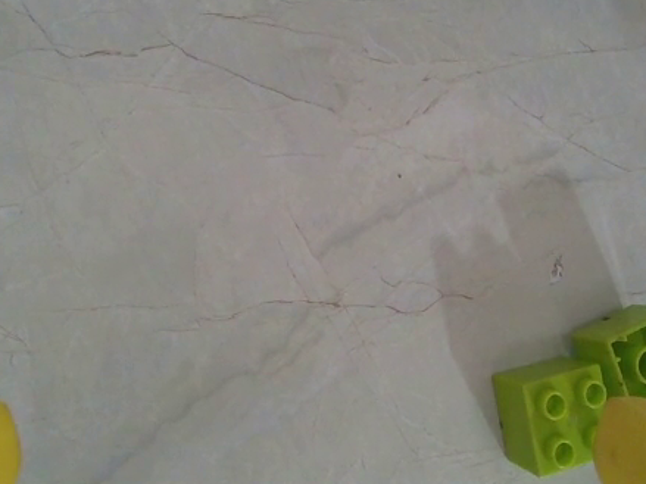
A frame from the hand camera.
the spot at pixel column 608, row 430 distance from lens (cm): 9.4
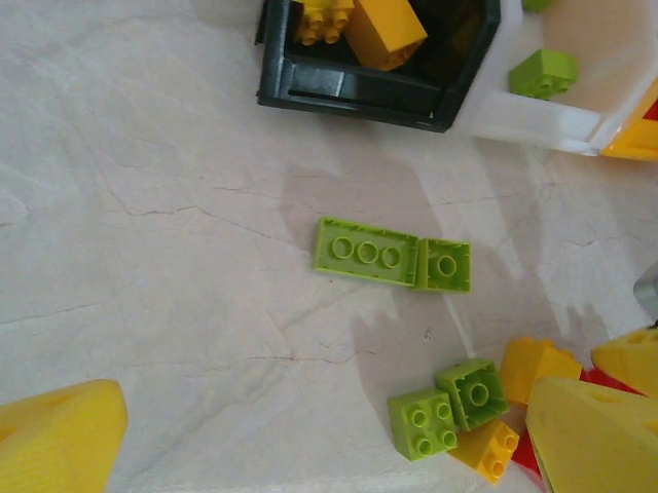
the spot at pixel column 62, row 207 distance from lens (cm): 21.0
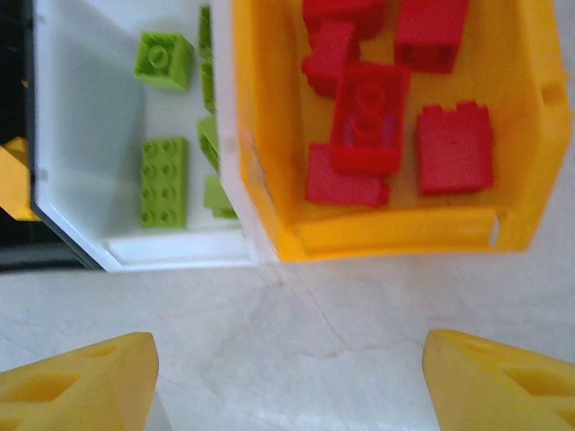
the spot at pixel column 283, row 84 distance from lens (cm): 19.1
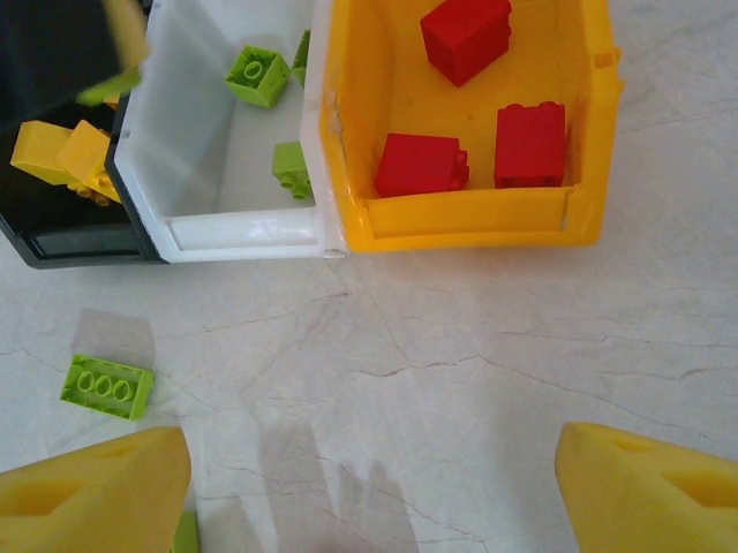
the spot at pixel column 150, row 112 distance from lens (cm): 25.4
